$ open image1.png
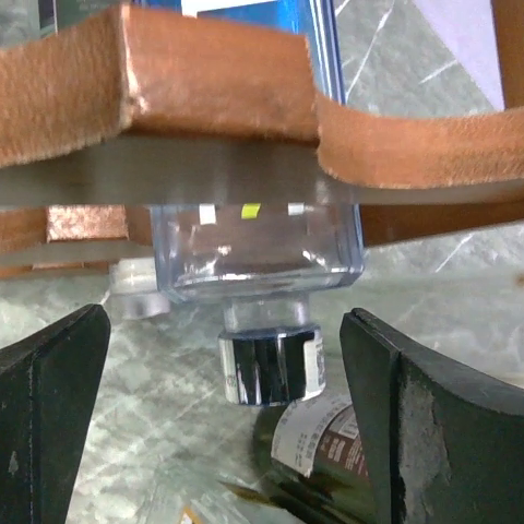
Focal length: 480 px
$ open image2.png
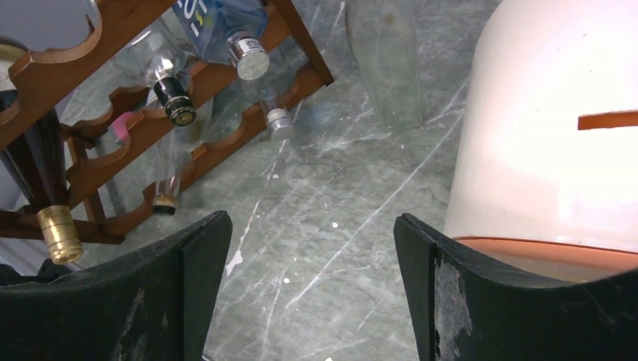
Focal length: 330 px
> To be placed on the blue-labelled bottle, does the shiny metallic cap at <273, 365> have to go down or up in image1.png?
up
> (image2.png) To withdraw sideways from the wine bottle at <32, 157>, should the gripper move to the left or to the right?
right
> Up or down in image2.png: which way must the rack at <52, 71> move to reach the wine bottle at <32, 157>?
down
